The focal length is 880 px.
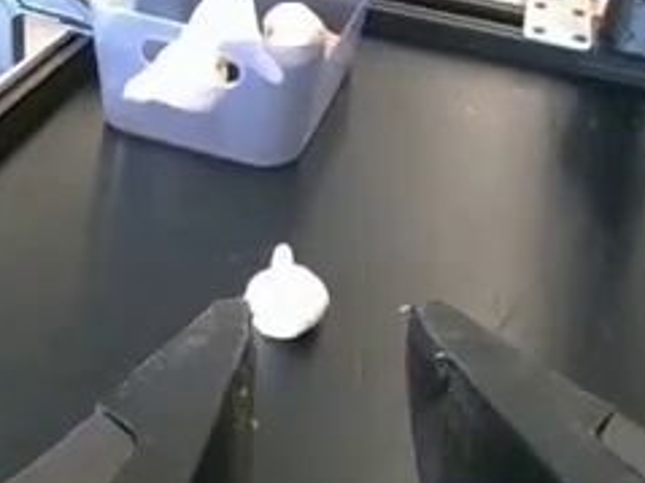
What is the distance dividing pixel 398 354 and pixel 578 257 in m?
0.13

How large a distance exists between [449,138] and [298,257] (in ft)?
0.54

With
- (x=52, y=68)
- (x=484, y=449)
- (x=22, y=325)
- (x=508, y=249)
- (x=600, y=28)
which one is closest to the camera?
(x=484, y=449)

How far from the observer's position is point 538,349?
0.41 meters

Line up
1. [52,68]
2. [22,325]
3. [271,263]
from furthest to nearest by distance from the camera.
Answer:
[52,68] > [271,263] > [22,325]

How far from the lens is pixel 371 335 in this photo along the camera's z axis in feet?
1.31

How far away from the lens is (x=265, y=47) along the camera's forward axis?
44.7 cm

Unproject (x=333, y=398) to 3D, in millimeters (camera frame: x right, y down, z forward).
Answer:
(4, 64, 365)

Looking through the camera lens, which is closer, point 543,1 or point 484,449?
point 484,449

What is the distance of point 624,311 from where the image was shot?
437 millimetres

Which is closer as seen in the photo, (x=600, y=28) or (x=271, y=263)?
(x=271, y=263)

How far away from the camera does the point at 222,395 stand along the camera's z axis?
77 mm

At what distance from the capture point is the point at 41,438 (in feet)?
1.07

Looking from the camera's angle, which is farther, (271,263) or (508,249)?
(508,249)

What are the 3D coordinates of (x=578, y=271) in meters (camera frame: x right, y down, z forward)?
(0.130, 0.015, 0.459)

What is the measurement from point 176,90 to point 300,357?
0.18 m

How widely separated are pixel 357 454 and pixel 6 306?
0.548ft

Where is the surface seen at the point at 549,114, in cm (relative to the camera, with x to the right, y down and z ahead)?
(15.1, -8.6, 59.4)

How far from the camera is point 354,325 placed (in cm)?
40.4

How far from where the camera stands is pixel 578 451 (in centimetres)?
7.0

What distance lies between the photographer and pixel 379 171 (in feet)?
1.68

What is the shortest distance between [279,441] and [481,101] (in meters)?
0.33
